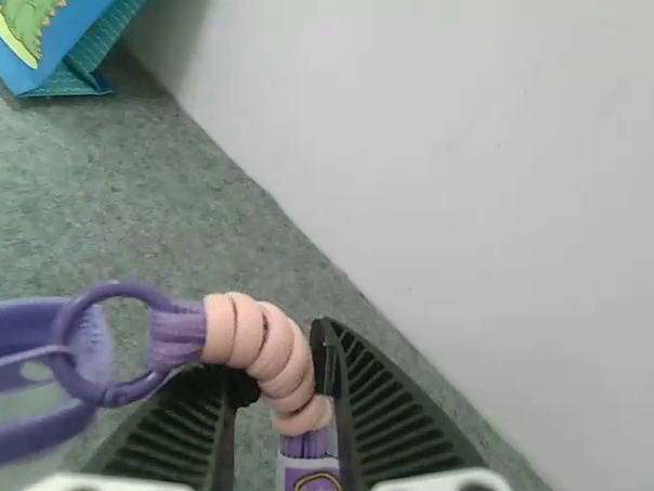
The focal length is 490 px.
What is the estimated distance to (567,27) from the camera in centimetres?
28.0

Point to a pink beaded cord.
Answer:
(264, 349)

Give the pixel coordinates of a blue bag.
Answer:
[39, 27]

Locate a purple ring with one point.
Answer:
(94,345)

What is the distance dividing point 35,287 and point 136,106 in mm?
221

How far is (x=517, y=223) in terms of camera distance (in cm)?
33.8

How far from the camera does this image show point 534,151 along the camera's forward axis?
12.39 inches

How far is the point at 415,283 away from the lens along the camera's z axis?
1.317ft

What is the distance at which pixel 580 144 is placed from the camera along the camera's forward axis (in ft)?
0.982

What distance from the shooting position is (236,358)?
106mm

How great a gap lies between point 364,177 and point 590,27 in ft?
0.587

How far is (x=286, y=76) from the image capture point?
0.391 m

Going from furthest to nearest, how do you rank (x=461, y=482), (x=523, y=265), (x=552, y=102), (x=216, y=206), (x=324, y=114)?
(x=216, y=206)
(x=324, y=114)
(x=523, y=265)
(x=552, y=102)
(x=461, y=482)

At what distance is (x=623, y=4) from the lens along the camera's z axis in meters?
0.263

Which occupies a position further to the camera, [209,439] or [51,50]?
[51,50]

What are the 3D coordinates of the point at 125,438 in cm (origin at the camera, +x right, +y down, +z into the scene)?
(-3.4, 3.2, 8.3)

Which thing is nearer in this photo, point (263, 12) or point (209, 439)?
point (209, 439)

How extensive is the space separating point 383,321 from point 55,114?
330 mm

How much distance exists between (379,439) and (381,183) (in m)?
0.310

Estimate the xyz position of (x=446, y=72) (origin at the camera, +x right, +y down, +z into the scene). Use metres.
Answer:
(0.080, -0.115, 0.325)
